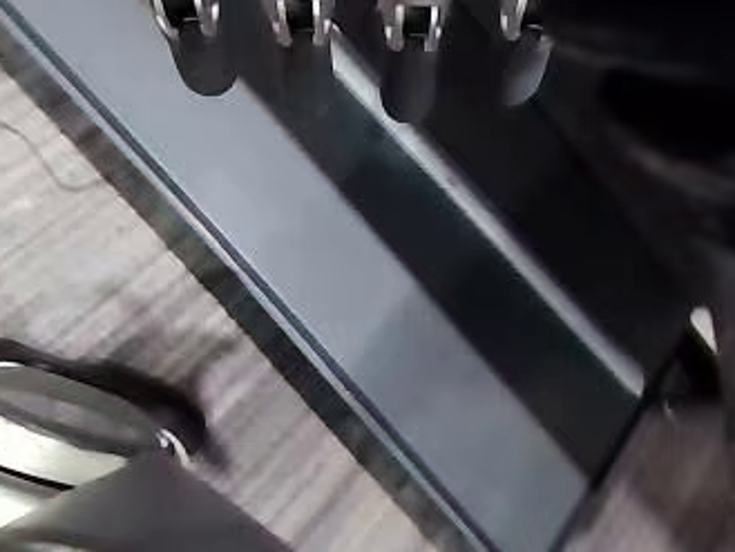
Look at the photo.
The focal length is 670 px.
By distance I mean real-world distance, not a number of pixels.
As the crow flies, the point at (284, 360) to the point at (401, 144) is 23.0 centimeters.
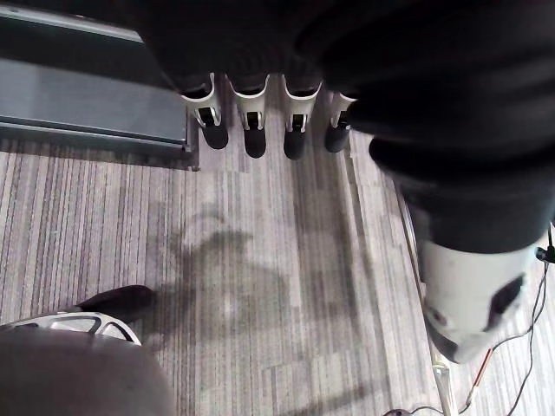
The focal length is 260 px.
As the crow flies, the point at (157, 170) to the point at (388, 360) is 76.9 centimeters.
